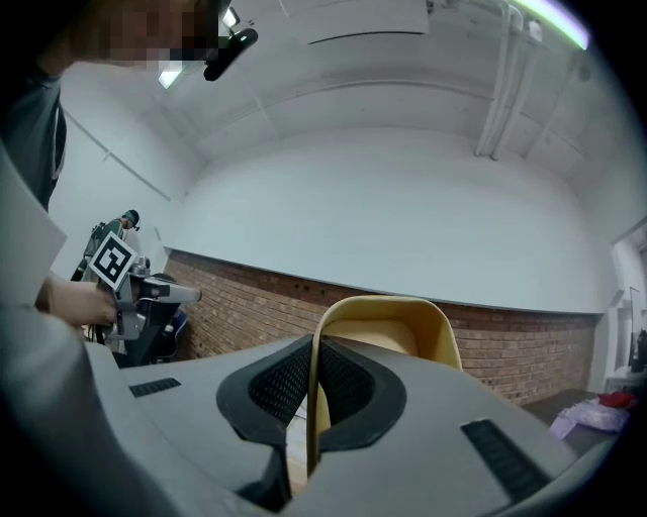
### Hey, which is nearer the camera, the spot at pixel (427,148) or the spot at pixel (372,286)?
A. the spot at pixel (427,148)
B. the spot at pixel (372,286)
B

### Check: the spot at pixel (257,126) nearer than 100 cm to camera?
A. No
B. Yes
A

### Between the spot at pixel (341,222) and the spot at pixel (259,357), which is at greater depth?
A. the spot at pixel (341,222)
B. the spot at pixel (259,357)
A

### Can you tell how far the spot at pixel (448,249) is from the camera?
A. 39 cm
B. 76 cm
B

